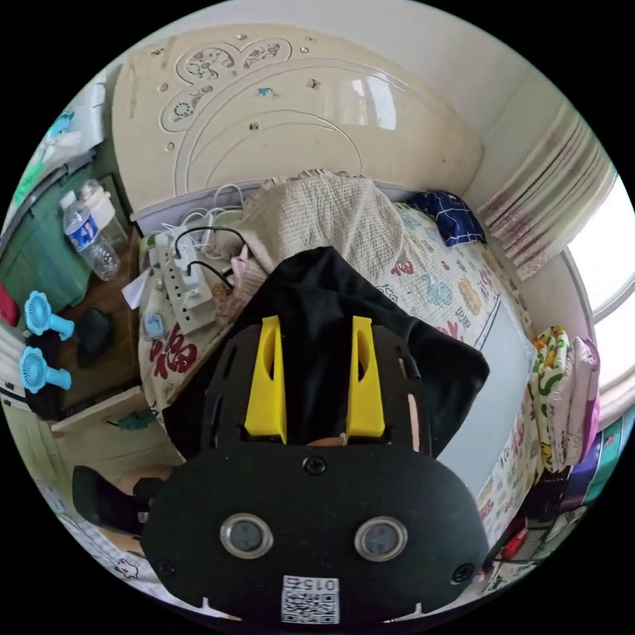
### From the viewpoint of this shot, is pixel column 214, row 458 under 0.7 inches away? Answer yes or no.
No.

